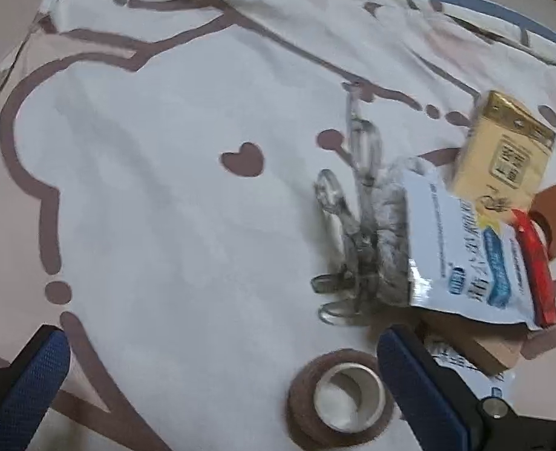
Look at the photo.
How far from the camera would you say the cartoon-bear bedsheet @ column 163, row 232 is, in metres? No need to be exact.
0.17
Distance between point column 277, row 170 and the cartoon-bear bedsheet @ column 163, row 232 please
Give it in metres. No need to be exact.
0.07
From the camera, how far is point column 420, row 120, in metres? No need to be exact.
0.23
